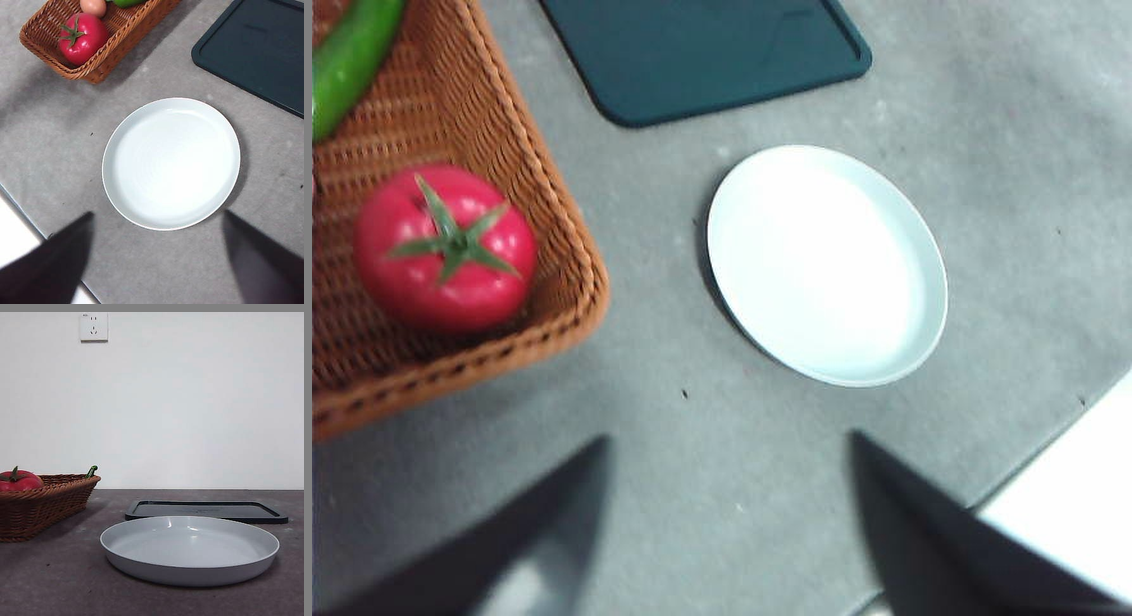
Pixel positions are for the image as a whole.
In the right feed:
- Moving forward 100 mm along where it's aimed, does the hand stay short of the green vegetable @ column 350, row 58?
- yes
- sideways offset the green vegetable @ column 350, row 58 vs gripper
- I'd say 21.2 cm to the left.
